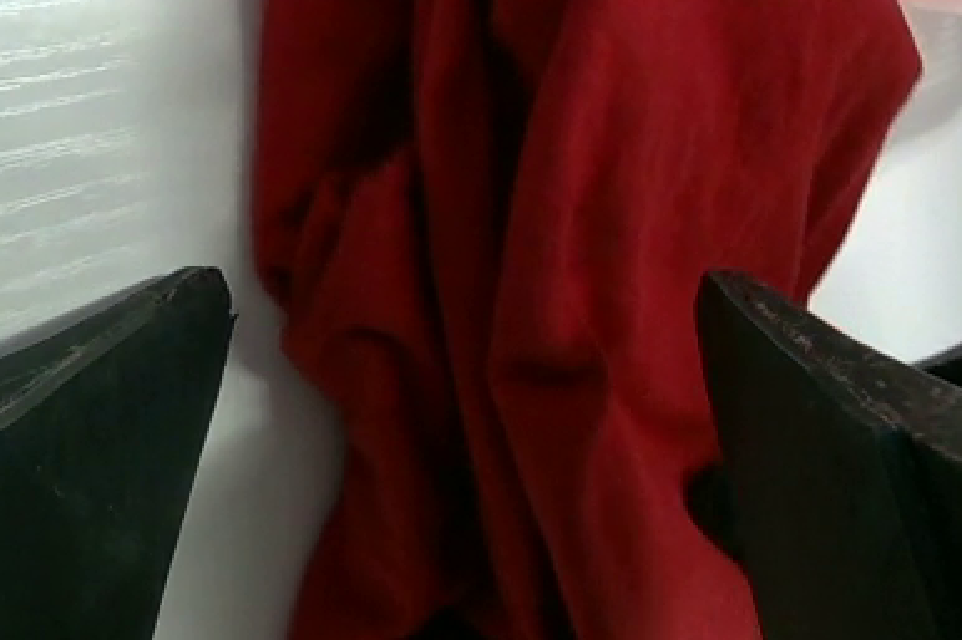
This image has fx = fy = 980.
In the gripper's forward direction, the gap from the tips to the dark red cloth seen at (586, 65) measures 0.7 inches.
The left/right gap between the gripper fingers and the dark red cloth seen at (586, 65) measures 0.8 inches right.
